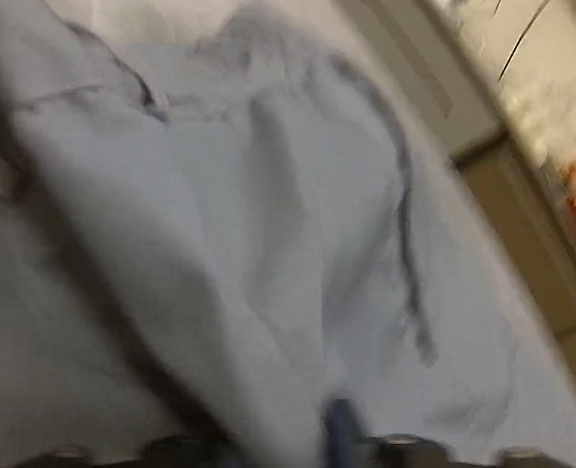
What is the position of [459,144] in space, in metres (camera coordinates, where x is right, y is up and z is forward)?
(0.458, 0.245, 1.443)

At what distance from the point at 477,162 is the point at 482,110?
140mm

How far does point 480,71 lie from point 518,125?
21.3cm

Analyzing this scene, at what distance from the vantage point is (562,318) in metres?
1.462

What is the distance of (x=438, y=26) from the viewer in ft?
4.453

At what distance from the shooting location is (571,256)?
55.51 inches

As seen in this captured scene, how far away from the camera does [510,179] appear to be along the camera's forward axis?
1.401 meters

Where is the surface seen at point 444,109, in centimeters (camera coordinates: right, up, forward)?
(41.5, 33.7, 142.9)

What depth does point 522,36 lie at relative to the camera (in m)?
1.556

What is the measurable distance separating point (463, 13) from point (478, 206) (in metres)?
0.592

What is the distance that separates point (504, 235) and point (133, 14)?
1355 millimetres

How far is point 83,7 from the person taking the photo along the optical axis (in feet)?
0.861

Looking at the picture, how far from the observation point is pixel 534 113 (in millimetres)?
1434

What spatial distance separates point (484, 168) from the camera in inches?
55.82
